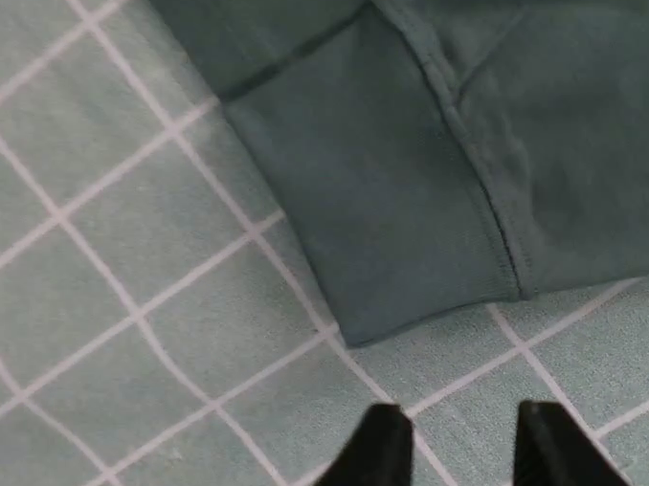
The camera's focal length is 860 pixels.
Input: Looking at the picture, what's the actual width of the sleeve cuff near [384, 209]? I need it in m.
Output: approx. 0.053m
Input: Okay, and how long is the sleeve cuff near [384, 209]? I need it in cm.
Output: approx. 8.5cm
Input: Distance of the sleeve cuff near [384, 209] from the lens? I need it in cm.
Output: approx. 24.8cm
